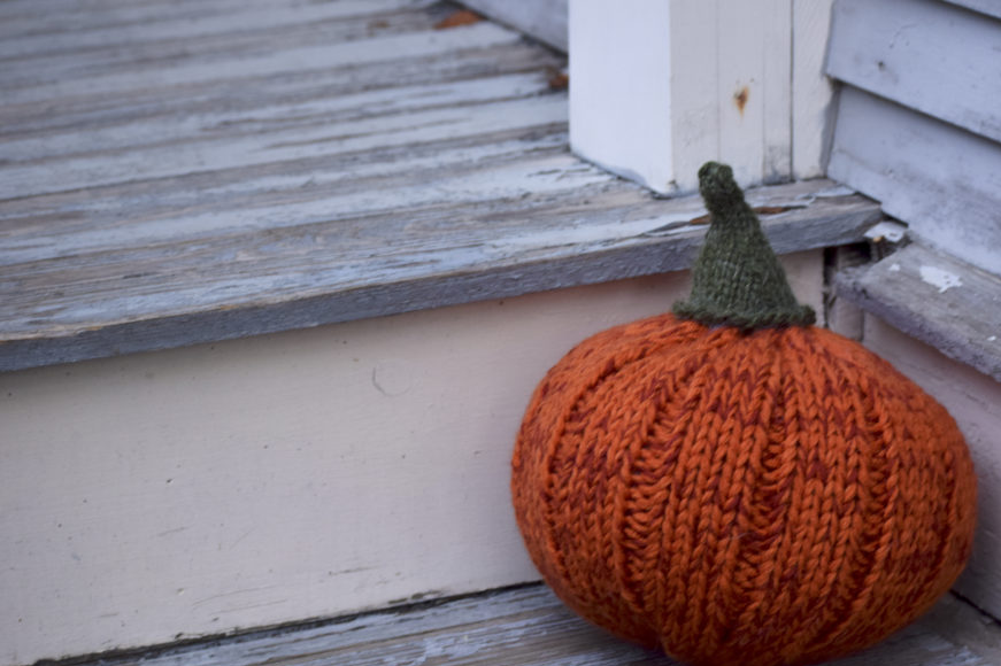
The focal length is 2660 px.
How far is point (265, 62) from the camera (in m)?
1.939
